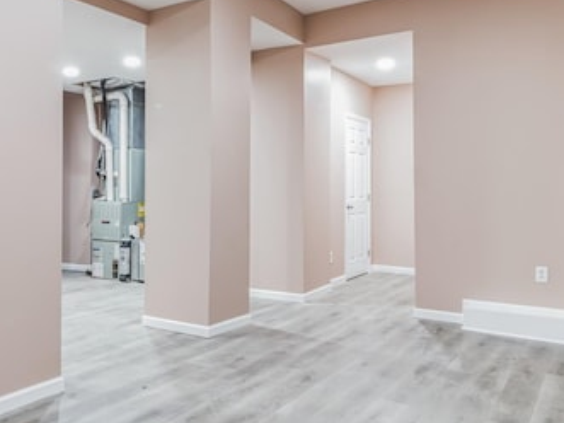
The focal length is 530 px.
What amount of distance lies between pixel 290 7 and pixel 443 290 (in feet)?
10.0

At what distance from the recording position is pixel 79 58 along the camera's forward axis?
18.8 feet

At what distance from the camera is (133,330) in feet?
14.3

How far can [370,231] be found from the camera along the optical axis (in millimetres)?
8136

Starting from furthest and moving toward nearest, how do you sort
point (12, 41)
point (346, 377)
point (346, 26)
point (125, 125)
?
point (125, 125) → point (346, 26) → point (346, 377) → point (12, 41)

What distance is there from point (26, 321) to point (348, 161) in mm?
5227

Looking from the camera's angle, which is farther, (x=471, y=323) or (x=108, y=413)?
(x=471, y=323)

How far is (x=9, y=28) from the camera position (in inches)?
100

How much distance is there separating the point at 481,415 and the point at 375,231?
5212mm

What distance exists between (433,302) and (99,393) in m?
3.27

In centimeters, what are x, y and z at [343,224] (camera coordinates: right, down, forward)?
(72, 16, 702)

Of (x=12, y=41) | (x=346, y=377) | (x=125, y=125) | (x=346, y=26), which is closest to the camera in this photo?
(x=12, y=41)

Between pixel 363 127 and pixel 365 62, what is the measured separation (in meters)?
1.39

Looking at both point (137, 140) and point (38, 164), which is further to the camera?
point (137, 140)

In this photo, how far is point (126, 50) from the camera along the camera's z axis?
5.41m

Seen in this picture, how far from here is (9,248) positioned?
2564 millimetres

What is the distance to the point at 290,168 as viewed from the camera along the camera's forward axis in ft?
19.1

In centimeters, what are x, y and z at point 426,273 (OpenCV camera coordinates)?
(126, 56, 520)

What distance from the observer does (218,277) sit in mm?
4347

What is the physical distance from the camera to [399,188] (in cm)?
807

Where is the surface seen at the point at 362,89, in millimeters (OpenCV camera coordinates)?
(1038, -1675, 7668)

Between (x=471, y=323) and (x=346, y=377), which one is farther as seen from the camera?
(x=471, y=323)

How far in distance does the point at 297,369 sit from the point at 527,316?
211cm
